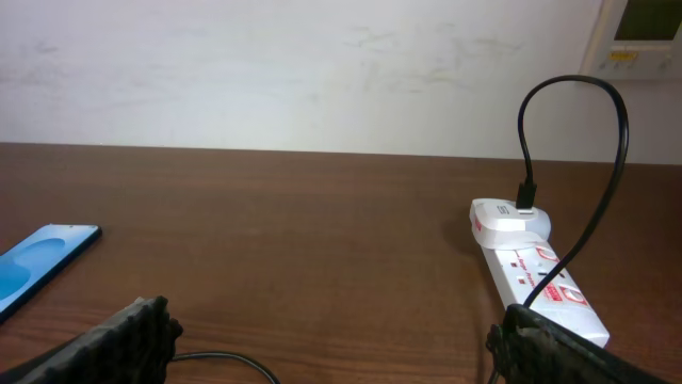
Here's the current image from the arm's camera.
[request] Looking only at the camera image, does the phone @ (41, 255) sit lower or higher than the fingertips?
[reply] In the camera image, the phone @ (41, 255) appears higher than the fingertips.
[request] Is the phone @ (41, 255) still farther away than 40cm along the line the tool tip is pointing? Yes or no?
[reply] No.
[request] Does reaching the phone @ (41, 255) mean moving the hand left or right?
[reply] My answer: left.
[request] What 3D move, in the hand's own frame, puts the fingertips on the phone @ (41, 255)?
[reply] Move 32.1cm to the left, 14.5cm down and 23.2cm forward.
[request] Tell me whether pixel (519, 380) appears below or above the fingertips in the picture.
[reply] In the picture, pixel (519, 380) is below the fingertips.
